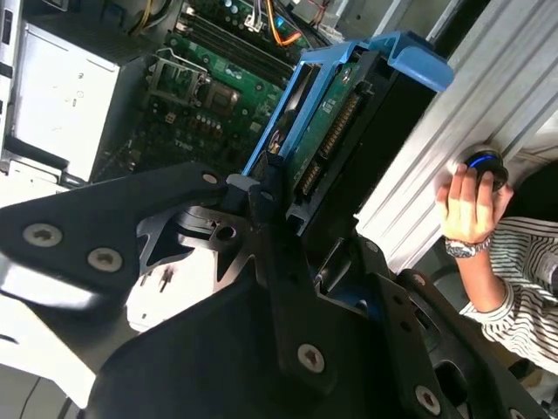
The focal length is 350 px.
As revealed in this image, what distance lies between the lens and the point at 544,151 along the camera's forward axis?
77.2 cm

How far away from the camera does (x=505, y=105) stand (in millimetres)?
505

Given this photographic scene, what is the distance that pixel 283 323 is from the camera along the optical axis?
69 millimetres

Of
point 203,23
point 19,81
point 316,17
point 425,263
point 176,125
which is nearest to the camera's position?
point 19,81

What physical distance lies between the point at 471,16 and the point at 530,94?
0.973ft

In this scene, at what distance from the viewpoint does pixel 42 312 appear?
6.3cm

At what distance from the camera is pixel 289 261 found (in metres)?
0.088

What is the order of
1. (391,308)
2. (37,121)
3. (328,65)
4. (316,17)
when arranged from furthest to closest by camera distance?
(316,17) → (37,121) → (328,65) → (391,308)

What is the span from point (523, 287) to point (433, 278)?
20.2 centimetres

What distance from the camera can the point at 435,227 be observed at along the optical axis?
2.020 feet

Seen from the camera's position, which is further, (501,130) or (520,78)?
(501,130)

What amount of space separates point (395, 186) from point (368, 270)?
0.491 metres

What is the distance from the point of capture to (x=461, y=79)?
1.589 ft

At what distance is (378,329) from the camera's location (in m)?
0.083

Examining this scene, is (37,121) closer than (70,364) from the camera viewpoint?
No

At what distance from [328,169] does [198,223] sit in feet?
0.153

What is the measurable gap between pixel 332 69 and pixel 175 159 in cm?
40.2

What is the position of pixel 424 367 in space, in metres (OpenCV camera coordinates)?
(0.032, 0.035, 0.074)

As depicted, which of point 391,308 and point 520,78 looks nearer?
point 391,308

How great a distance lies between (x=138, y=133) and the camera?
0.482 m

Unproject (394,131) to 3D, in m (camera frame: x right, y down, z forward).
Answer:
(0.037, -0.024, 0.109)

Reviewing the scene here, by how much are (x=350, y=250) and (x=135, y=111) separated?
41.7cm

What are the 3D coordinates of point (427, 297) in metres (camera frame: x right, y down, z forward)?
(0.048, 0.029, 0.110)
